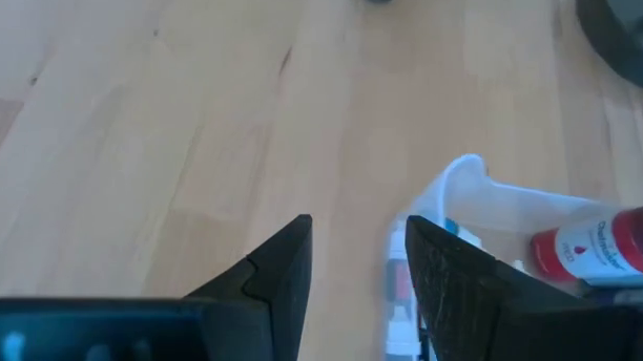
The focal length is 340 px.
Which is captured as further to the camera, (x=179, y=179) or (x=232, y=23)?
(x=232, y=23)

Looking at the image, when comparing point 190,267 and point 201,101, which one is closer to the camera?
point 190,267

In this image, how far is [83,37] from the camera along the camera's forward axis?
8.55 inches

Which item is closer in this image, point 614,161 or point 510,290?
point 510,290

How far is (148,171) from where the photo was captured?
198 millimetres

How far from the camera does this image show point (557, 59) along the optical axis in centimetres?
31.5

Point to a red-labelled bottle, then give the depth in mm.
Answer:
(599, 246), 189 mm

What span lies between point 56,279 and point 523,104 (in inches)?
13.59

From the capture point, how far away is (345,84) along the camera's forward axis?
25.1 cm

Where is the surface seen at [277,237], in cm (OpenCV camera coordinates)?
(-1.1, 1.5, 8.8)

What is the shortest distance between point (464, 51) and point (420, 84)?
6.2 centimetres

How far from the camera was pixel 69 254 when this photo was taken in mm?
175

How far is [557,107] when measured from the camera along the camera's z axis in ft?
0.96

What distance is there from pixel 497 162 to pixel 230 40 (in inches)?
8.56

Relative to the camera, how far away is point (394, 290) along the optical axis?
0.647ft

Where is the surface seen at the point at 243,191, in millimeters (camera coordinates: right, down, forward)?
(-47, 7, 206)

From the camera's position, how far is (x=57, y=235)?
176 mm

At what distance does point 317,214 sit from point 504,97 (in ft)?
0.64
